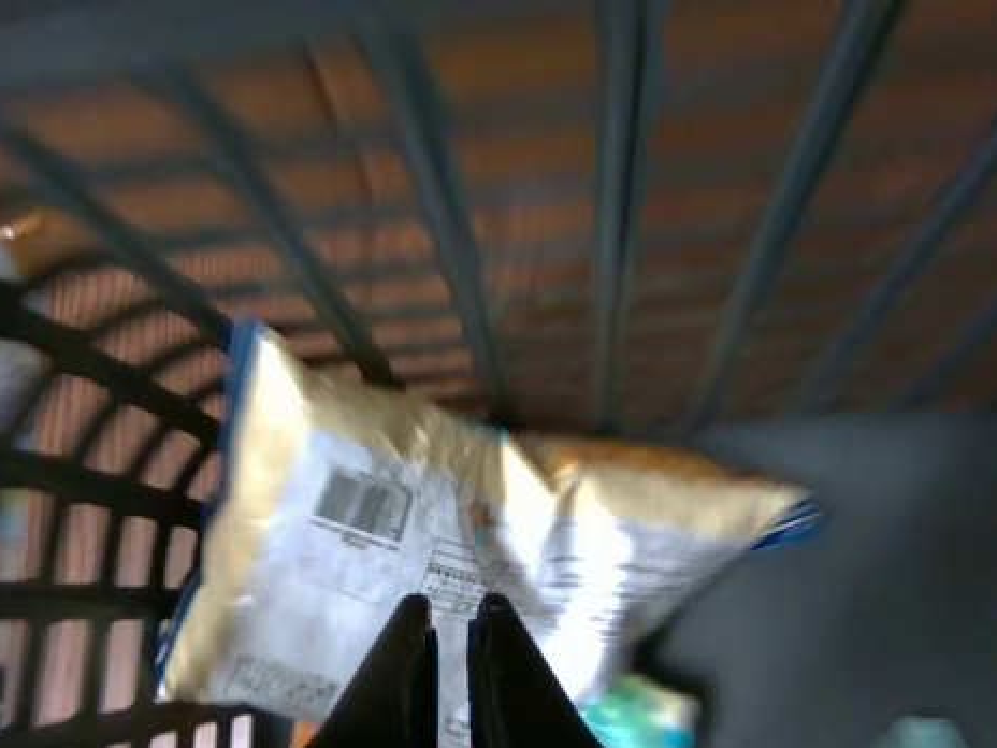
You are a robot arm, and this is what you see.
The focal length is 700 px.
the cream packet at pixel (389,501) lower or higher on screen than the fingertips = higher
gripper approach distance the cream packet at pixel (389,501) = 3.7 inches
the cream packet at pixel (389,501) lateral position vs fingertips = 0.6 inches left
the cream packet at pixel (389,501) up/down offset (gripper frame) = 1.8 inches down
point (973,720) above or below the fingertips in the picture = below
